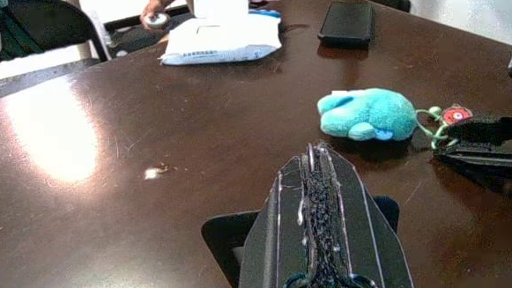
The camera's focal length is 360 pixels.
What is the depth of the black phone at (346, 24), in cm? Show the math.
True size: about 7.5 cm
Endpoints: (322, 24), (372, 24)
Size in pixels = 372 - 322 = 50 px
Depth = focal length * true size / size in pixels = 360 * 7.5 / 50 = 54.0 cm
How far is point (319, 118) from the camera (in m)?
0.392
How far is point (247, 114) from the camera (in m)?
0.407
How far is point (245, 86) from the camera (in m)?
0.452
